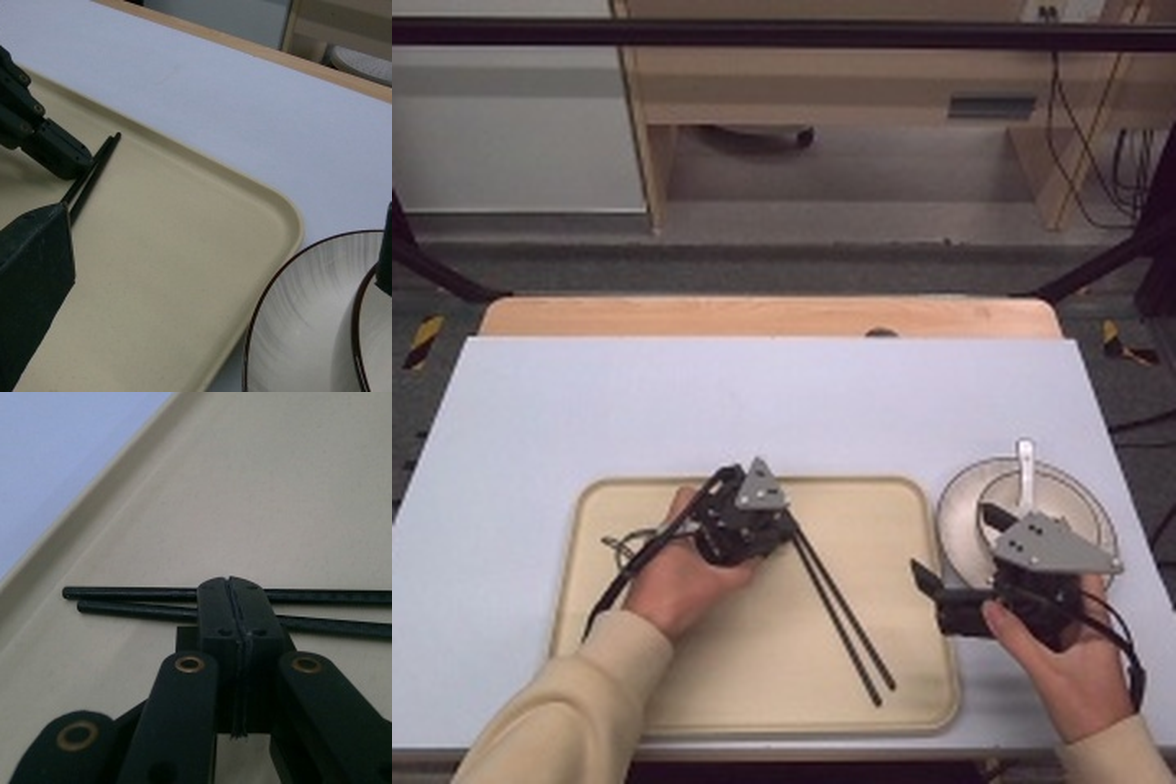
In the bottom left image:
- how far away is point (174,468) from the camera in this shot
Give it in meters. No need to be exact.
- 0.14 m, roughly.
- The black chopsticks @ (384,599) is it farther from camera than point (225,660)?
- yes
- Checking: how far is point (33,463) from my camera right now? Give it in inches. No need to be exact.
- It's about 6 in away.
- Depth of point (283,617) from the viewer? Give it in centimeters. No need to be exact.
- I'd estimate 10 cm.
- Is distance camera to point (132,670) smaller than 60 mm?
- no
